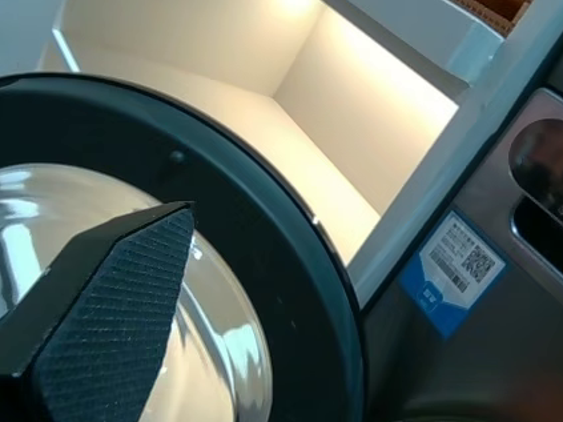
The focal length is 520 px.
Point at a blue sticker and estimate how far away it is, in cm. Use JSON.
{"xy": [455, 265], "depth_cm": 38.0}
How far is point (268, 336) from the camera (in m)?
0.346
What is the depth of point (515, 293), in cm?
34.8
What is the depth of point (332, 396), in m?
0.354
